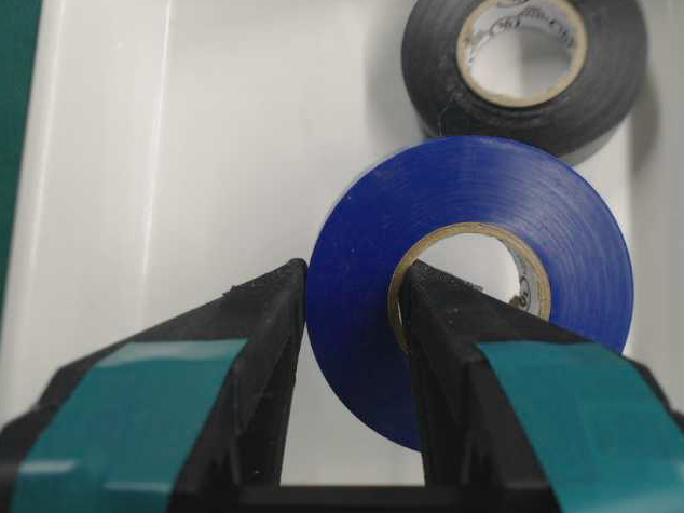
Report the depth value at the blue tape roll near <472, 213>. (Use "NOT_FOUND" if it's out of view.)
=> 13.8 centimeters
